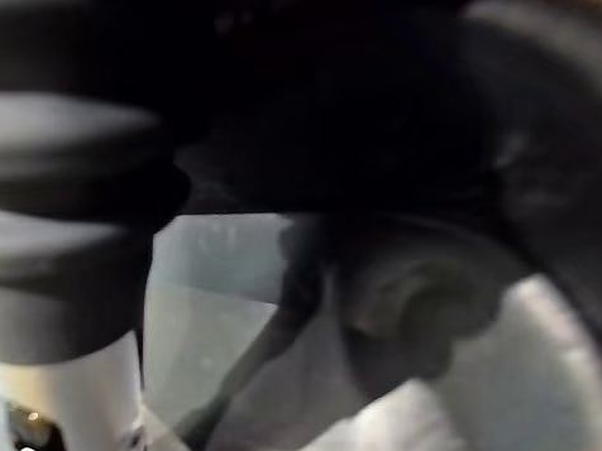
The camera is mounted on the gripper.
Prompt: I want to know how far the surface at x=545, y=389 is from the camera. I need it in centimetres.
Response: 12.6 cm

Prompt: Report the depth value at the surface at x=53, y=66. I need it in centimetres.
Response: 4.3 cm

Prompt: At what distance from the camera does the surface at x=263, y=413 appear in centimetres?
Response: 12.1 cm

